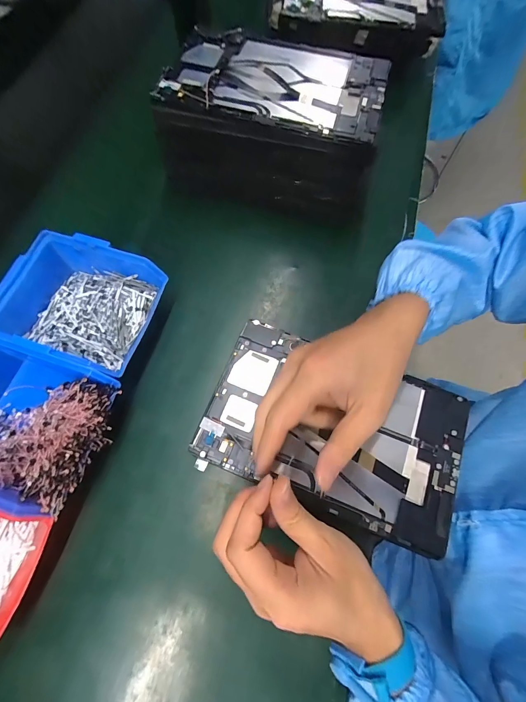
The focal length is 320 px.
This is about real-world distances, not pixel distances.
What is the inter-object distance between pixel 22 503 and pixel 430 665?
0.329 meters

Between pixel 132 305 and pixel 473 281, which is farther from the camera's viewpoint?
pixel 132 305

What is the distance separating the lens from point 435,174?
1304mm

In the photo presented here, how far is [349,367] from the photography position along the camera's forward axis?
21.3 centimetres

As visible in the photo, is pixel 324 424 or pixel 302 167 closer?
pixel 324 424

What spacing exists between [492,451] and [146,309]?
370 mm

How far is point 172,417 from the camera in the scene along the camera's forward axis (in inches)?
13.33

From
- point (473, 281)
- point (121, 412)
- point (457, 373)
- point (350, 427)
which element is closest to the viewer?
point (350, 427)

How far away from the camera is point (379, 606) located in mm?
208

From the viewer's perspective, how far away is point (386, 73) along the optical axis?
35.0cm

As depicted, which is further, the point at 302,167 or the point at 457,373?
the point at 457,373

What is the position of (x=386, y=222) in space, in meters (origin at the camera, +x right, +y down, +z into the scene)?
(0.157, -0.163, 0.400)

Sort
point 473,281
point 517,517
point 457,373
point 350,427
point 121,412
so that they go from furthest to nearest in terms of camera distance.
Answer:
point 457,373 > point 121,412 > point 473,281 > point 517,517 > point 350,427

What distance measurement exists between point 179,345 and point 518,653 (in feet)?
1.356

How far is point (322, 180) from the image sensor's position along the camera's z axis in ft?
1.200

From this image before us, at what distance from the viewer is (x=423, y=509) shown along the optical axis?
282mm

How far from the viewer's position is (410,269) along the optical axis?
283mm

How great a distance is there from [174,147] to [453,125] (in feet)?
3.114

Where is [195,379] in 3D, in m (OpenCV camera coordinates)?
(-0.075, 0.032, 0.351)

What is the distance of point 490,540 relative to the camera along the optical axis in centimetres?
27.1

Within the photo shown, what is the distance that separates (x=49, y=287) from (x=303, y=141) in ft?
1.070

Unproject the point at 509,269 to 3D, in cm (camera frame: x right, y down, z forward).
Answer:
(23.6, -7.7, 30.1)

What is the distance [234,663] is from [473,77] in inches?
50.09
